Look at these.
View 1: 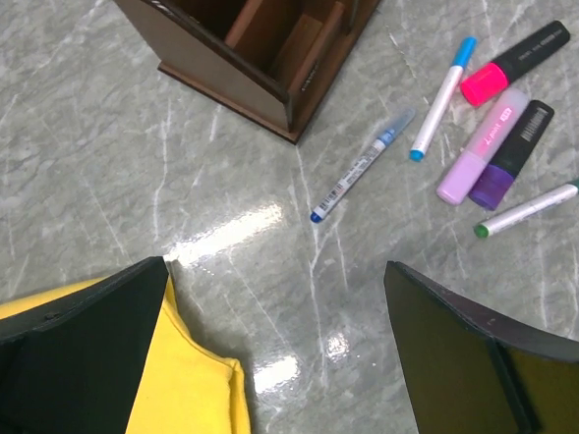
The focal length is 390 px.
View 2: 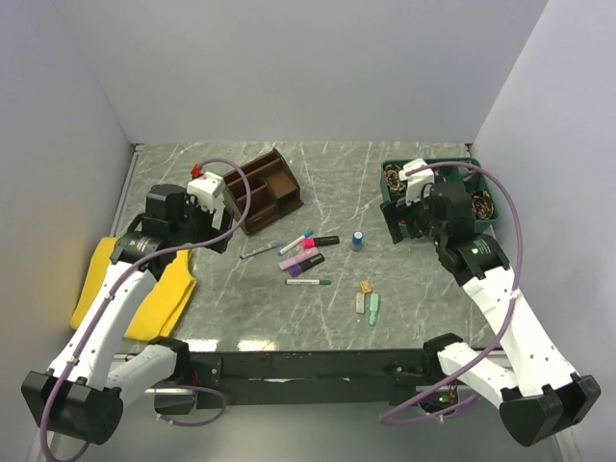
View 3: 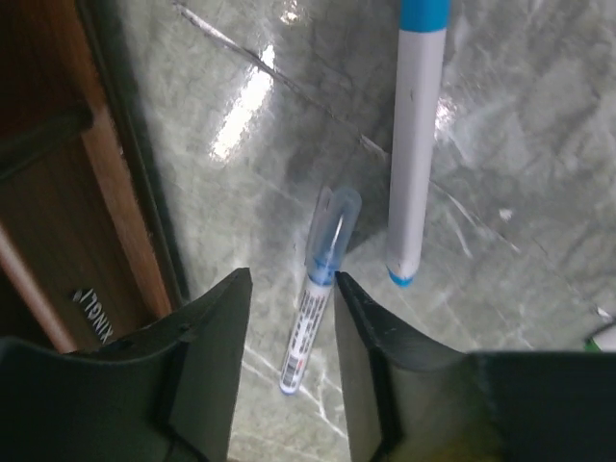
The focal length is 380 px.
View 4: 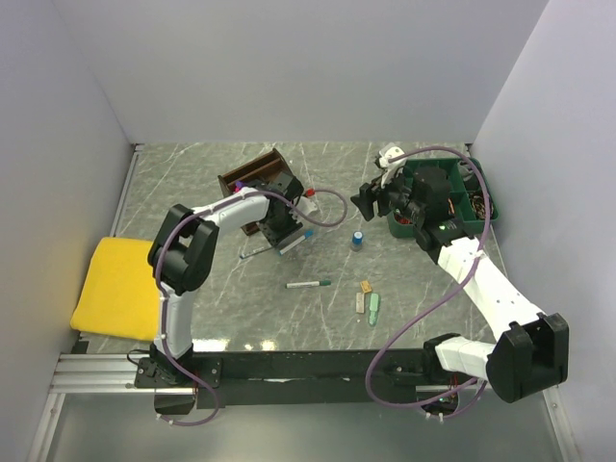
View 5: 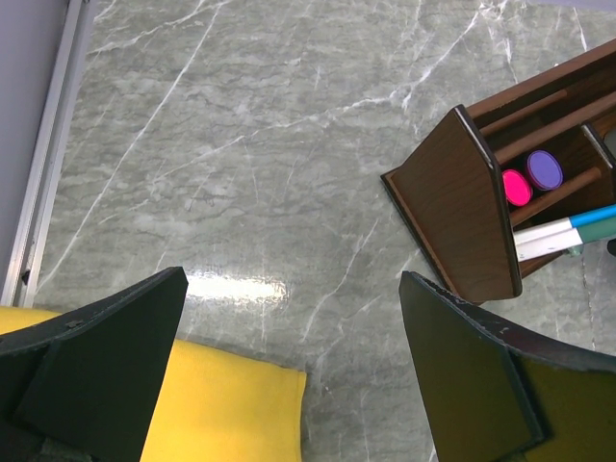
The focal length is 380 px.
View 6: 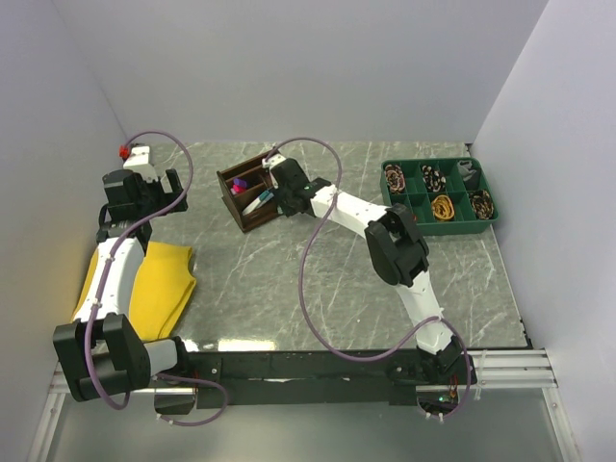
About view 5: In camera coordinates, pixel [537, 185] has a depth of 24.8 cm.
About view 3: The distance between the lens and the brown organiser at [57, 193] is 11.4 cm.
